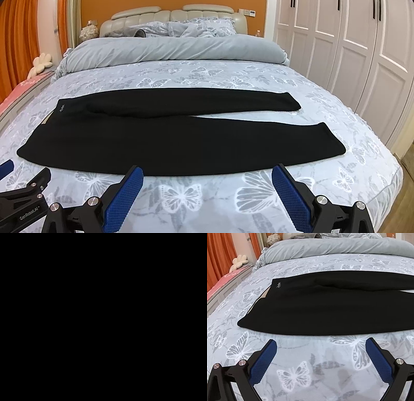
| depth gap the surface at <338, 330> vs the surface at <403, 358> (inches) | 3.7 |
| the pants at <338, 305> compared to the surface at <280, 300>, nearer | pants at <338, 305> |
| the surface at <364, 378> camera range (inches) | 6.1 |
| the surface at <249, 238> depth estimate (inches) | 55.9 |
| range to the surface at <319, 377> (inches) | 7.1 |
